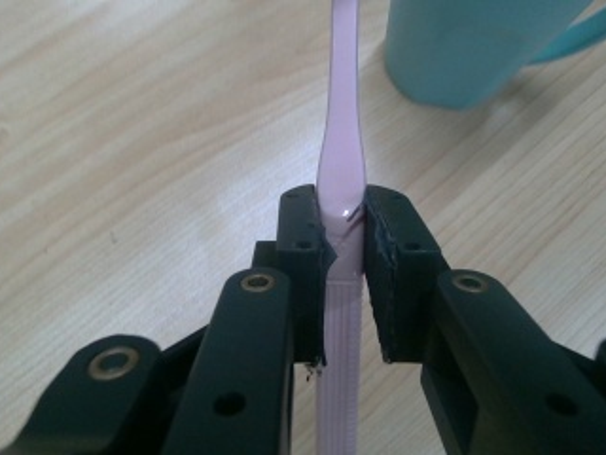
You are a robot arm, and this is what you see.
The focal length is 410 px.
Locate the pink toothbrush and estimate the distance from the camera (inches). Don't guess: give missing if it isn't shown. -> (343, 124), 4 inches
